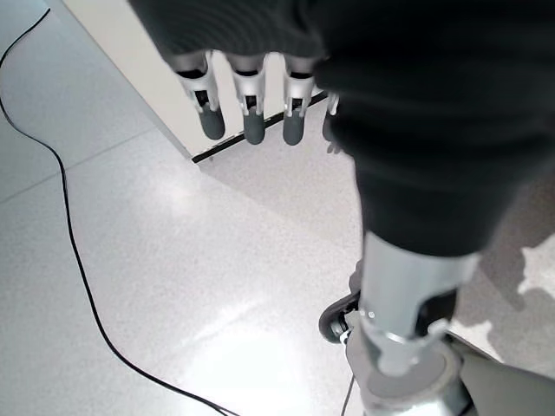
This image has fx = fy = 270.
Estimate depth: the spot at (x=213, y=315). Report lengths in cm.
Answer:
54.1
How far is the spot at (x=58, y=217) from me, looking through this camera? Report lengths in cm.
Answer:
65.9
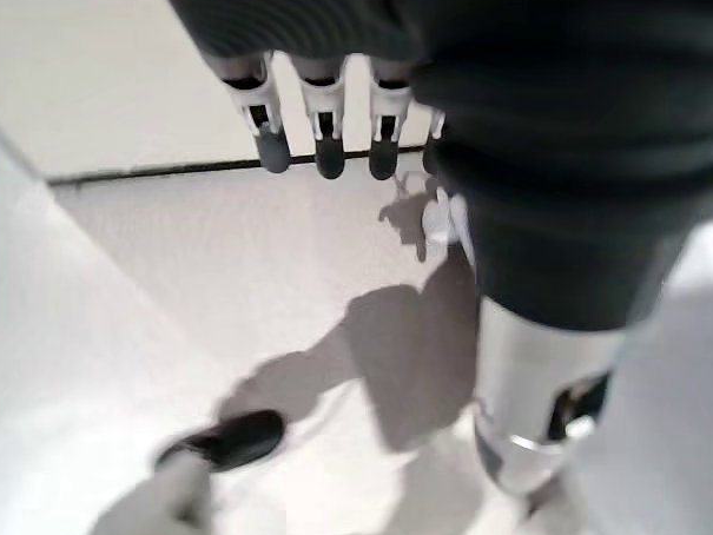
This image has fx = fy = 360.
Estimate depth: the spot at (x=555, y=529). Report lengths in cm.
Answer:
53.9
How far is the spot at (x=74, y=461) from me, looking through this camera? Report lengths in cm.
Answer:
47.5
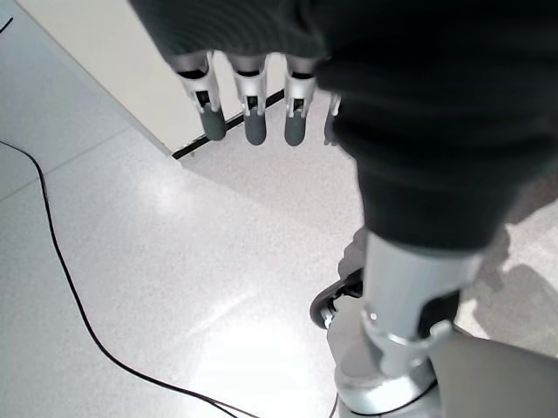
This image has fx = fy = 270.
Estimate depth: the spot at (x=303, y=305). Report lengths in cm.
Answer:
51.0
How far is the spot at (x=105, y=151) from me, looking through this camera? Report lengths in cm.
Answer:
67.0
